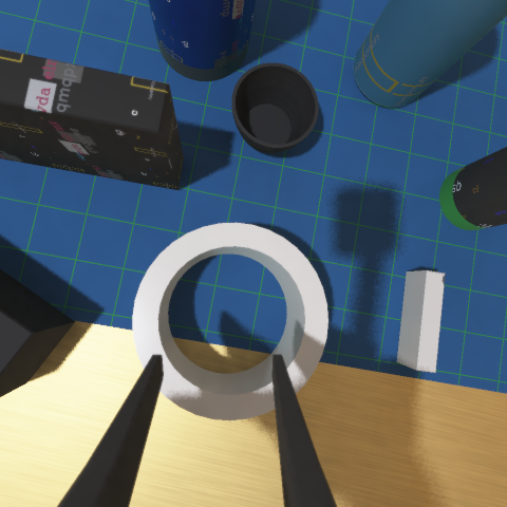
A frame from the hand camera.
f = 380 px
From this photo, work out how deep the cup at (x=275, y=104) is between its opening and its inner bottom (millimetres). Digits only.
31
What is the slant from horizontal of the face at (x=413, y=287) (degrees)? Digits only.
90
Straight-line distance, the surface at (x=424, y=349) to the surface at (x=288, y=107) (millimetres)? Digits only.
174
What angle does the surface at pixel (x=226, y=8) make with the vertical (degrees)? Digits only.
0
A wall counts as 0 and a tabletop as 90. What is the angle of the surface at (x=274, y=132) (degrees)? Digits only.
90
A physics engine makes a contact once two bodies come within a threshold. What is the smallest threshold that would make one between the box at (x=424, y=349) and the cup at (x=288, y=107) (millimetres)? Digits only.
110
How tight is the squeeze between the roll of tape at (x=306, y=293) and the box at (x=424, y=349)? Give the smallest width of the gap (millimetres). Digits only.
65
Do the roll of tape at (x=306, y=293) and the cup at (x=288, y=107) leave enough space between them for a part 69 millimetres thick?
No
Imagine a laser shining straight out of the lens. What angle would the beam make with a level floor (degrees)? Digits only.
82
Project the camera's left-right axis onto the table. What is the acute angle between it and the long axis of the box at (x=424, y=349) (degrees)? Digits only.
82
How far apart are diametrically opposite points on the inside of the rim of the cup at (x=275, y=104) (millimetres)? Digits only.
47
